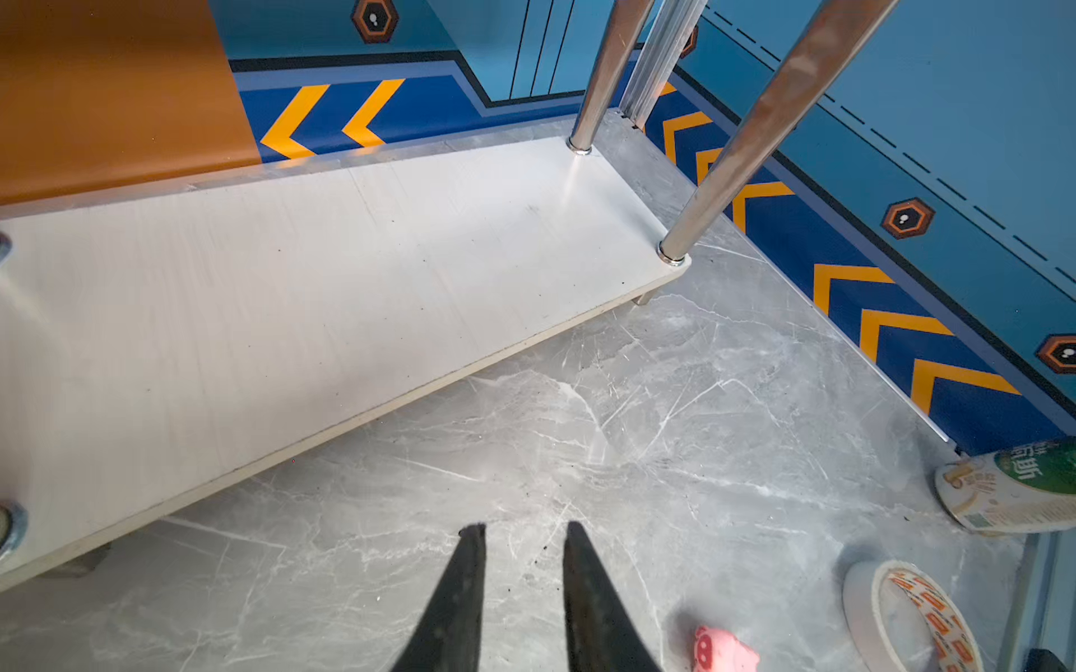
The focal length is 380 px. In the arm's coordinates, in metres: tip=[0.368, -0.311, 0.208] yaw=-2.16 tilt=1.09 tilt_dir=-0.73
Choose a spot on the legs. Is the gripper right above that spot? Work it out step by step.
Legs: at (757, 127)
Going straight down, the gripper lands at: (445, 585)
Error right in the image ≈ 0.174 m
Error up in the image ≈ 0.250 m
Image right, in the arm's axes = (cos(yaw), sin(yaw)) = (cos(-2.16), sin(-2.16)) = (-0.556, -0.831)
Image up, in the arm's axes = (-sin(yaw), cos(yaw)) = (0.831, -0.556)
Move = error right * image right + error up * image up = 0.174 * (-0.556, -0.831) + 0.250 * (0.831, -0.556) = (0.111, -0.284) m
New position = tip + move = (0.368, -0.311) + (0.111, -0.284) = (0.479, -0.595) m
Distance to move = sqrt(0.111^2 + (-0.284)^2) = 0.305 m
Lined up (within 0.02 m)? 0.305 >= 0.02, so no
